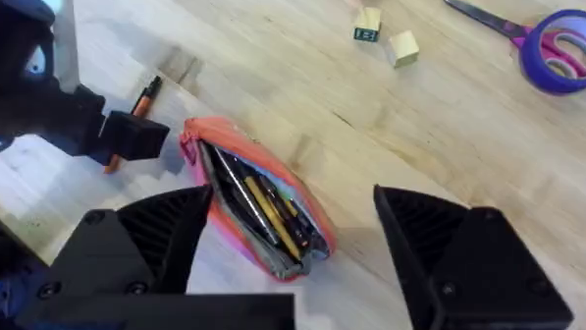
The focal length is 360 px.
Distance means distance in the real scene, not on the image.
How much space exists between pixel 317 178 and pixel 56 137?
284mm

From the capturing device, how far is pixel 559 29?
441 millimetres

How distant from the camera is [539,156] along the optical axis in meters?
0.434

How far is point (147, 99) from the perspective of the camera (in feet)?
1.581

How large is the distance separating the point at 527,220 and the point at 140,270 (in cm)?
44.8

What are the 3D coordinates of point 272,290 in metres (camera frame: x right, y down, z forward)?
(-0.025, 0.151, 0.434)

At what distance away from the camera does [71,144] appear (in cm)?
34.7

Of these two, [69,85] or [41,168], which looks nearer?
[69,85]

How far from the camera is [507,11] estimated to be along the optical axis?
46.8 centimetres

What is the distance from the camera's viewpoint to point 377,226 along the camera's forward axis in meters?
0.436

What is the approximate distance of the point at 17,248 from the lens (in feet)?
1.502

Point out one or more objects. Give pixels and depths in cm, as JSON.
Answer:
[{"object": "pouch", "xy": [256, 210], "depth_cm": 40.3}]

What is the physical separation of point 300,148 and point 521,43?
0.307 meters

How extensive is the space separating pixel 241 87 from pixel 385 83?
0.188m

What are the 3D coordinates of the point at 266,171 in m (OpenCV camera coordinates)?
(-0.027, 0.006, 0.366)

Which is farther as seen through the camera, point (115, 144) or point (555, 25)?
point (555, 25)

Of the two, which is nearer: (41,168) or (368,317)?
(368,317)

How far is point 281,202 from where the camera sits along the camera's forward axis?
0.411 meters
